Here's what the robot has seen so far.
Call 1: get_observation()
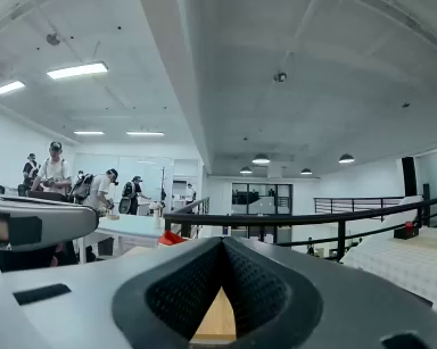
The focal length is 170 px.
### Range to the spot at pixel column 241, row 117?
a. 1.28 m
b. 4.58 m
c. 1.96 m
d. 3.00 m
b

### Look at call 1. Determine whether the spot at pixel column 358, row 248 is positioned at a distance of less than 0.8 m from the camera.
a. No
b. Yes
a

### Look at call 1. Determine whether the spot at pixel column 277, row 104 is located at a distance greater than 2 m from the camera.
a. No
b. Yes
b

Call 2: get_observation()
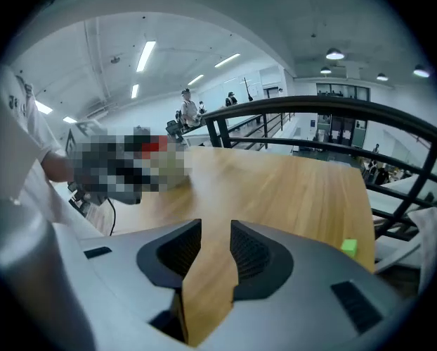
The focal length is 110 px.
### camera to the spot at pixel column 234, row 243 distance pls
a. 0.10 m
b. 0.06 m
a

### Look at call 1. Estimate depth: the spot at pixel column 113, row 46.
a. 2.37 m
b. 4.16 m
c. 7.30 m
a

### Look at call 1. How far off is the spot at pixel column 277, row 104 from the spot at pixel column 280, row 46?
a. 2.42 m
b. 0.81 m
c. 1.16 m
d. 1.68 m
d

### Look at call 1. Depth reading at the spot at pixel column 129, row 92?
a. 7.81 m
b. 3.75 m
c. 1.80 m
b

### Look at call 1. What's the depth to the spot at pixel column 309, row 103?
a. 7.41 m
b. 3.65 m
b

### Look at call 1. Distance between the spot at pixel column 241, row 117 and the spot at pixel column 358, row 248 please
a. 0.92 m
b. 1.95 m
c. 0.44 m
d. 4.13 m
d

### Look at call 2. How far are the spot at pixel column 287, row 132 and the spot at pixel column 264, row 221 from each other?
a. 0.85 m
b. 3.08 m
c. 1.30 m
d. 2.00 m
b

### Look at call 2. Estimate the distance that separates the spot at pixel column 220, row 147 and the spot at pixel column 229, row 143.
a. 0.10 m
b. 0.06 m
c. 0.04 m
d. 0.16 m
d

